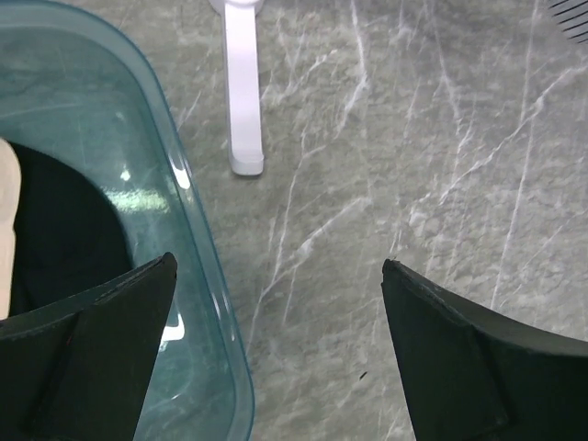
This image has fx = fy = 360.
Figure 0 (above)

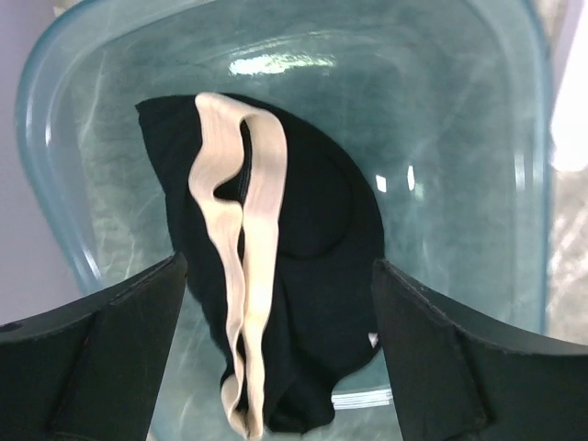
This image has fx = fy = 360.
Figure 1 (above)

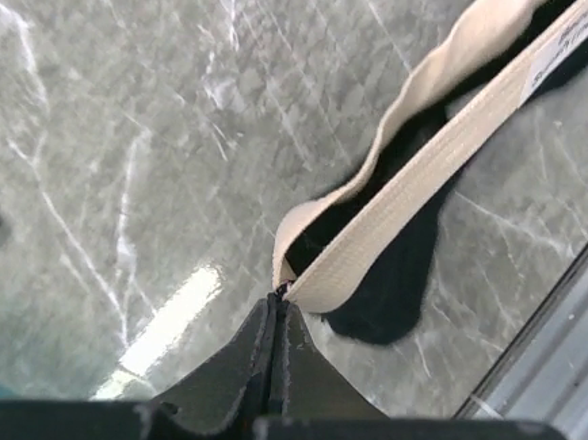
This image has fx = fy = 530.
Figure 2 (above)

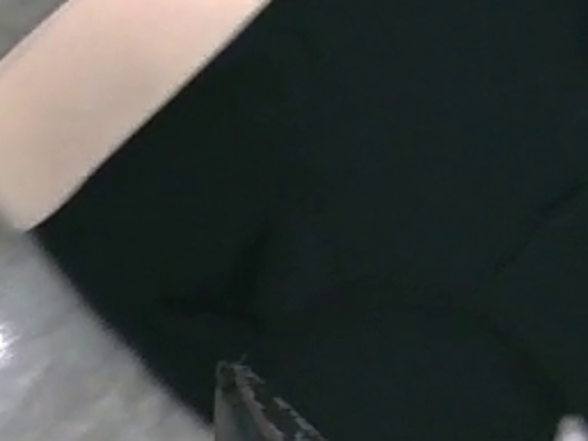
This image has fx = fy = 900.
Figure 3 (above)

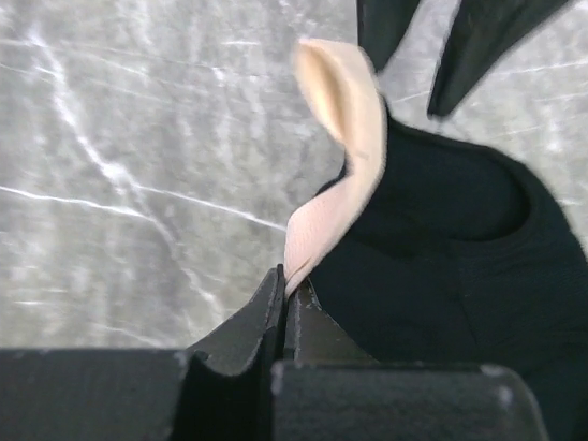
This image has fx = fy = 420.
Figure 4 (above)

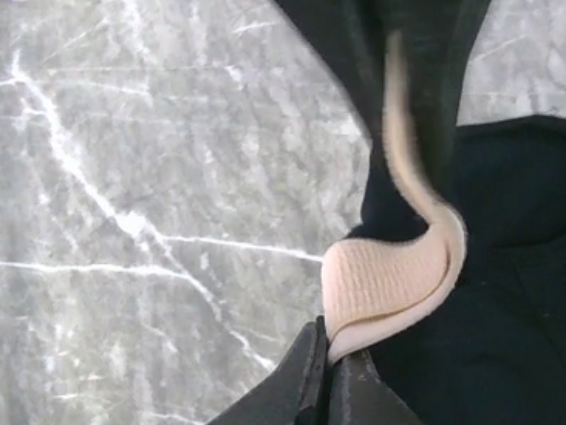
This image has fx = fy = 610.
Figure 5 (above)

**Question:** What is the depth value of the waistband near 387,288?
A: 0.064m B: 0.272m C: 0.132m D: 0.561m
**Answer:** C

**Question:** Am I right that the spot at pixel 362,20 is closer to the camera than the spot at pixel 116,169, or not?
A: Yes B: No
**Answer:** A

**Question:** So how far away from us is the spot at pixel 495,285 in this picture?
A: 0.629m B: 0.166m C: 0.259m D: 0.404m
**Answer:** C

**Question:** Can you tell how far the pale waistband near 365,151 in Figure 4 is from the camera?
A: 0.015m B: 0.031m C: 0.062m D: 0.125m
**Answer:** D

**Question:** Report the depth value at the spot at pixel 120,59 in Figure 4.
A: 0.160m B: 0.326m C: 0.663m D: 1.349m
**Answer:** B

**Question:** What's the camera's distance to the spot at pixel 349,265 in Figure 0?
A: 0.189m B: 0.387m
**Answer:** B

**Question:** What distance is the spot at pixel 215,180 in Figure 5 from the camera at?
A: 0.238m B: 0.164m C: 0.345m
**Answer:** C

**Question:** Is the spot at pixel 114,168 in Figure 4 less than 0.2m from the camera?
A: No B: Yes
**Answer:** A

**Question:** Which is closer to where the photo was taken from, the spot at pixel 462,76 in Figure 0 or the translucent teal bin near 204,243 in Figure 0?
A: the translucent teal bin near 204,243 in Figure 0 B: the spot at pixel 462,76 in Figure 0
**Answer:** A

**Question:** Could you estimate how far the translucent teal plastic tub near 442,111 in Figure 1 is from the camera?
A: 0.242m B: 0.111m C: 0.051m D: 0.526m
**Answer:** A

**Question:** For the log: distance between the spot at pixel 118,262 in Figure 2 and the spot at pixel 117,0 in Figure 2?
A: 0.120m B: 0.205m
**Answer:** B

